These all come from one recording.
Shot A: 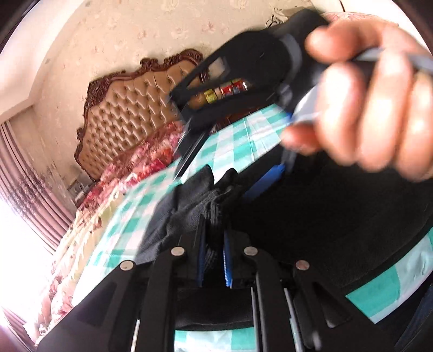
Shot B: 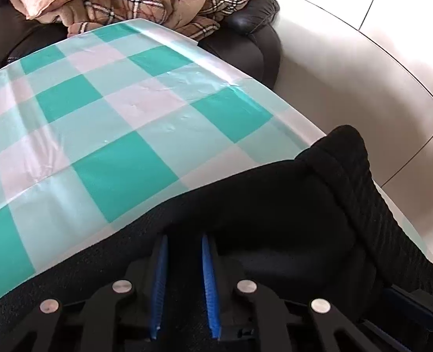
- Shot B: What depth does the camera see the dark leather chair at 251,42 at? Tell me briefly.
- Estimated at 67.6cm.
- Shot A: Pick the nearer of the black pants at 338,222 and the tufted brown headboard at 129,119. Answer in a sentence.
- The black pants are closer to the camera.
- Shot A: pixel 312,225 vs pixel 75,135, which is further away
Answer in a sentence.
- My answer is pixel 75,135.
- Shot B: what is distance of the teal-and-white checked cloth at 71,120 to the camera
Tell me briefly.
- Maybe 17.5cm.
